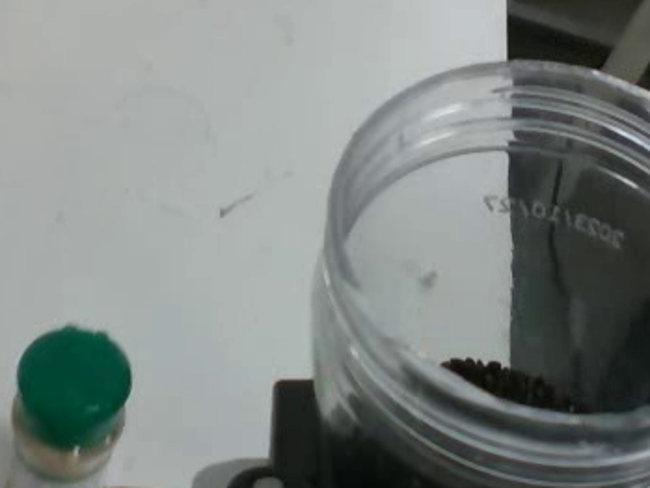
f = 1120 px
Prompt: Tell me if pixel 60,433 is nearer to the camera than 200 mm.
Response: No.

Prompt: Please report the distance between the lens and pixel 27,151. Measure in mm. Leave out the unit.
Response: 530

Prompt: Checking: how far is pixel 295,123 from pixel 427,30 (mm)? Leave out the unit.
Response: 117

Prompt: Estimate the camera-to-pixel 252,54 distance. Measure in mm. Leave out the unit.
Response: 607

